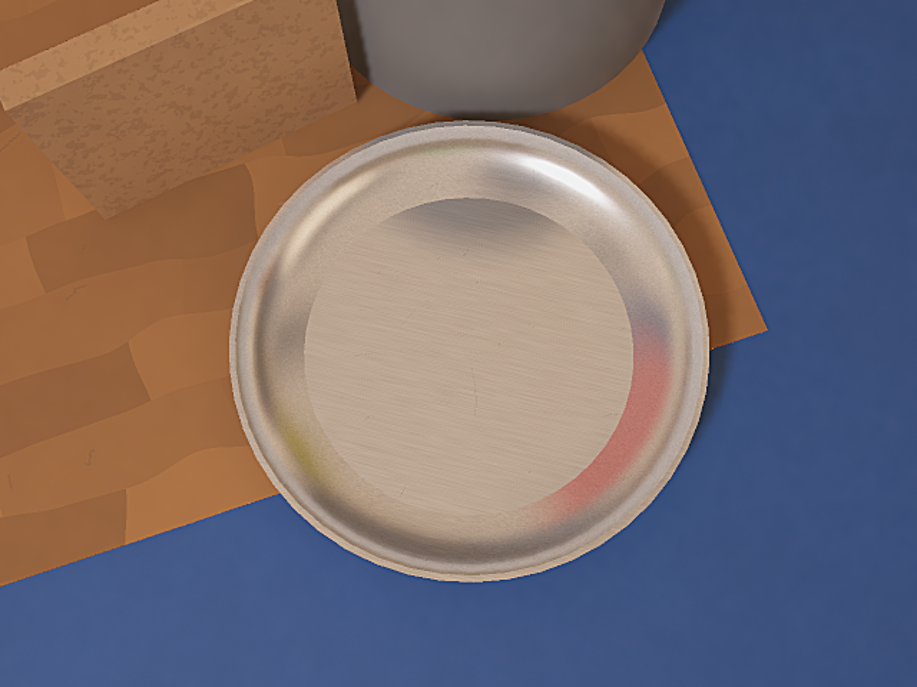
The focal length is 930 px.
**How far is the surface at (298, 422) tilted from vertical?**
69°

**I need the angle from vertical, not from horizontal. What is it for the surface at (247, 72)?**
0°

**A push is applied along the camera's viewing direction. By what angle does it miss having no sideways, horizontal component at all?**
16°

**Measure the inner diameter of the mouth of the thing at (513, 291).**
171 mm

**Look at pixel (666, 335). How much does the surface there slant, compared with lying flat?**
28°

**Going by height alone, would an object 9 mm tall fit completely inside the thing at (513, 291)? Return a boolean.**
true

